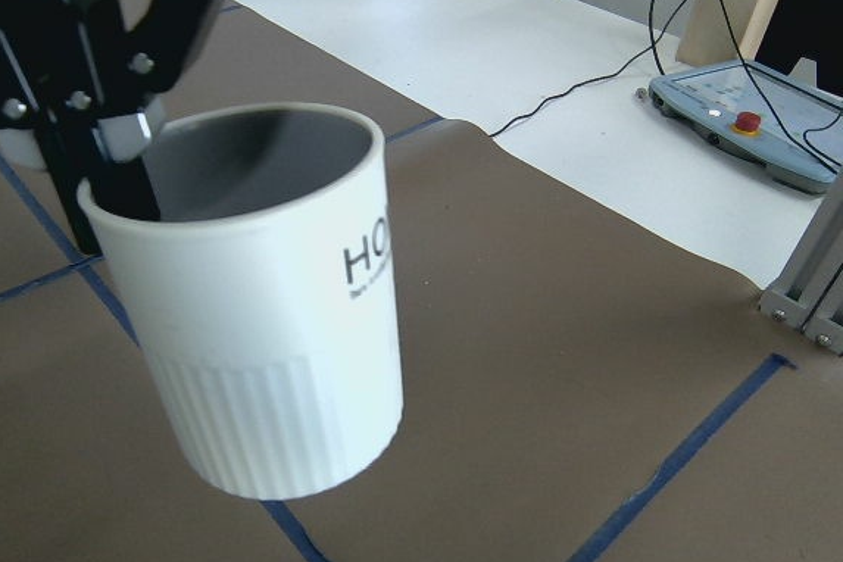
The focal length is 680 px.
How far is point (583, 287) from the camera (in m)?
0.538
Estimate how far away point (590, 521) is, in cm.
38.6
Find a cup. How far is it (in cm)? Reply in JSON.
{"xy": [256, 292], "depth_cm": 17.8}
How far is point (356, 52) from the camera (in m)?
1.110
